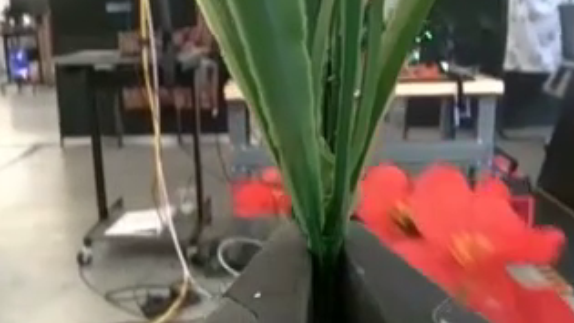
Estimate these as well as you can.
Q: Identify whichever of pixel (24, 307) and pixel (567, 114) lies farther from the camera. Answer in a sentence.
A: Pixel (567, 114) is the farther one.
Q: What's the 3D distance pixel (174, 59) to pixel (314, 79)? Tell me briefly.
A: roughly 255 cm
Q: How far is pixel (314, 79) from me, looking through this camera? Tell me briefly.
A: 9 cm from the camera.
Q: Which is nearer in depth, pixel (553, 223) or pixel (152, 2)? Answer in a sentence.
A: That would be pixel (152, 2).
